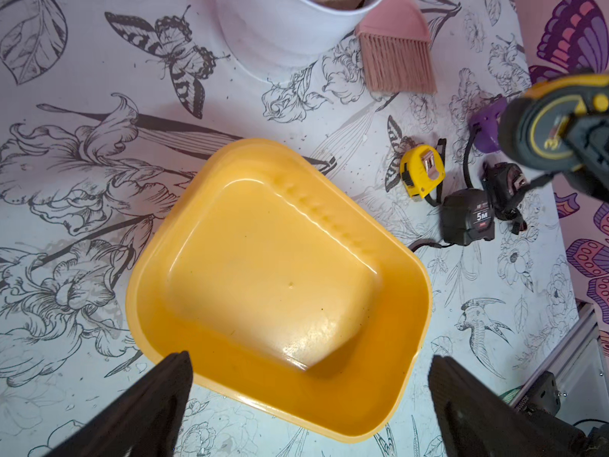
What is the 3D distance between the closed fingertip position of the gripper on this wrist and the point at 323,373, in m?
0.20

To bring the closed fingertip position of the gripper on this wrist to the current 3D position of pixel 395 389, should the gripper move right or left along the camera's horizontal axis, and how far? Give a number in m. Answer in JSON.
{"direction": "right", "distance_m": 0.081}

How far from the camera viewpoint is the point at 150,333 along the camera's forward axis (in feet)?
0.55

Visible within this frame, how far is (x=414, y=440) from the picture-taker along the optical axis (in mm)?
322

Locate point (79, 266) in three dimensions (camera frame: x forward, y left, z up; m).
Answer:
(0.197, 0.167, -0.026)

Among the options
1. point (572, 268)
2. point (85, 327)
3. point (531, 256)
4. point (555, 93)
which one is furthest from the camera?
point (572, 268)

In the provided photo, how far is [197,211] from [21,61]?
0.491ft

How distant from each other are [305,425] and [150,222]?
19.1cm

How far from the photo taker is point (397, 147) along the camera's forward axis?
0.32 m

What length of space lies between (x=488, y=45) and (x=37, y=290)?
61.3 cm

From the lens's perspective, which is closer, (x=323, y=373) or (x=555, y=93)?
(x=555, y=93)

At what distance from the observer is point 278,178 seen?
0.801 feet

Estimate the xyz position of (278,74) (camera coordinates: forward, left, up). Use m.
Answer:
(0.243, 0.024, 0.138)

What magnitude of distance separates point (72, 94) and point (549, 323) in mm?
717

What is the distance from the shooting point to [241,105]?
244 millimetres

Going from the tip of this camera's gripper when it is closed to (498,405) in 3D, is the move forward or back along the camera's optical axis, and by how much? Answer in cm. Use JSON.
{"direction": "back", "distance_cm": 2.6}

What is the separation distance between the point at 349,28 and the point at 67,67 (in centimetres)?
21.1

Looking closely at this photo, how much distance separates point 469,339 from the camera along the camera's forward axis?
36.6 centimetres

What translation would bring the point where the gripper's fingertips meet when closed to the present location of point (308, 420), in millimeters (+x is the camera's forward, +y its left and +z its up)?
(100, 1, -87)

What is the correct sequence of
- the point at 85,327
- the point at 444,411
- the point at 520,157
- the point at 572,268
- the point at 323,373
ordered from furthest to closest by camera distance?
the point at 572,268 > the point at 323,373 > the point at 85,327 > the point at 520,157 > the point at 444,411

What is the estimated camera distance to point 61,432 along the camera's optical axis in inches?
7.56

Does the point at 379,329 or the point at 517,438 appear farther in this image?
the point at 379,329

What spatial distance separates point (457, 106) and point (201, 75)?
1.134 feet

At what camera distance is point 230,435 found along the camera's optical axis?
0.24m

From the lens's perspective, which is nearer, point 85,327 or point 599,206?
point 85,327

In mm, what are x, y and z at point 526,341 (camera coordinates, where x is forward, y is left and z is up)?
(424, -380, -179)

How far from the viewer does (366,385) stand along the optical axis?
0.865ft
